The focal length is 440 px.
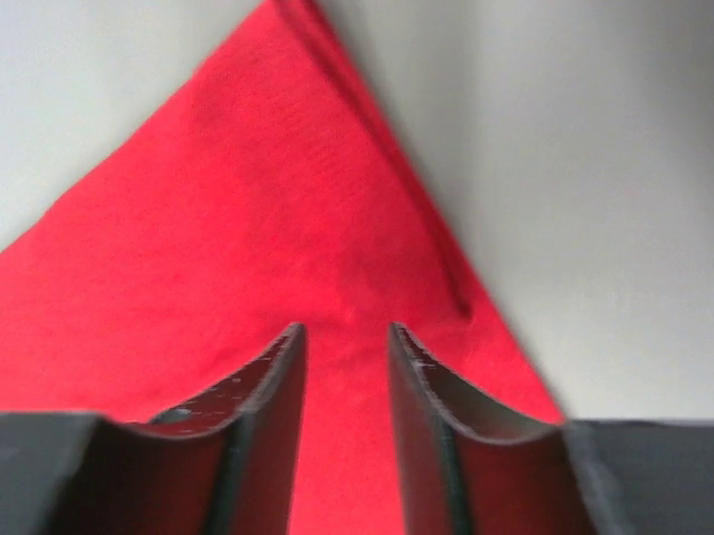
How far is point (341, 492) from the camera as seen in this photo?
0.219 m

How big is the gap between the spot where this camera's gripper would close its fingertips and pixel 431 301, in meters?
0.039

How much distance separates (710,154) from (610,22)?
49 millimetres

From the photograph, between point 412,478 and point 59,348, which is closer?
point 412,478

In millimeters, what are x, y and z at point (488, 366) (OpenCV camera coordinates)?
(52, 38, 173)

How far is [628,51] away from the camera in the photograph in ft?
0.416

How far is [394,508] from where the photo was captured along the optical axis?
213 millimetres

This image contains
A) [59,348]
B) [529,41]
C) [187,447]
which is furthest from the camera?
[59,348]

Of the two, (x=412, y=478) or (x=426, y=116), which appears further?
(x=426, y=116)

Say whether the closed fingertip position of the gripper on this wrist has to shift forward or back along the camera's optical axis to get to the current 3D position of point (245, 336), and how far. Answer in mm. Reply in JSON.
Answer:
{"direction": "forward", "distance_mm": 52}

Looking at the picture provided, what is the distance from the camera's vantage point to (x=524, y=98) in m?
0.139

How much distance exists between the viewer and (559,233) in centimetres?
14.9

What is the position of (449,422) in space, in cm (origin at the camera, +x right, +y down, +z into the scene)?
(1.5, 2.4, 6.9)

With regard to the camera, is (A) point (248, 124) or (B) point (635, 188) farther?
(A) point (248, 124)

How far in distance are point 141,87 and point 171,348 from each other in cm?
12.1

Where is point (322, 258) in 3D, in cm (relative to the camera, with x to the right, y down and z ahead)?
(-1.4, -0.5, 17.5)

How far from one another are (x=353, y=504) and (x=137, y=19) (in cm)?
23.8

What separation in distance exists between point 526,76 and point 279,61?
82 mm

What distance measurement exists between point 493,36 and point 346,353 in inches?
5.15

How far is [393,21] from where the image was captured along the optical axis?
0.467ft

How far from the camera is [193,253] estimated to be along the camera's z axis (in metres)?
0.193

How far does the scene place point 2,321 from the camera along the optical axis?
24.8 centimetres

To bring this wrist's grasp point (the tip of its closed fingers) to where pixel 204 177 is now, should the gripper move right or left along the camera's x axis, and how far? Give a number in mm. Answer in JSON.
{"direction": "left", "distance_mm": 58}

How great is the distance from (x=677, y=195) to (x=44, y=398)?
0.333 metres

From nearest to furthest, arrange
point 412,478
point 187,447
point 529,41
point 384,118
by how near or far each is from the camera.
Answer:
point 187,447 < point 412,478 < point 529,41 < point 384,118

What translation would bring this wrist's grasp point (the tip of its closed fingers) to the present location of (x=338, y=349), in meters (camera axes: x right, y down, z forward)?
(-0.004, 0.014, 0.040)

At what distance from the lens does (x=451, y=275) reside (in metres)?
0.163
